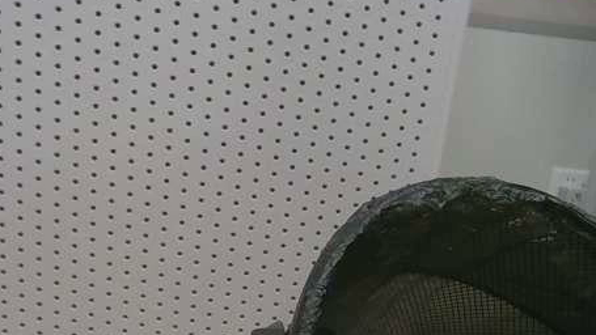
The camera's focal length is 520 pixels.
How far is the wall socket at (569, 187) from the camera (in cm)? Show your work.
Real size ≈ 8.0 cm
Endpoints: (549, 185), (586, 189)
Size in the image = √((586 − 549)² + (189 − 185)²) = 37 px
Depth = focal length × real size ÷ size in the image = 520 × 8.0 ÷ 37 = 112.4 cm
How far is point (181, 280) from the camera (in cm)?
52.7
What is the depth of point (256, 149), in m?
0.499
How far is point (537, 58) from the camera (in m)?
1.032
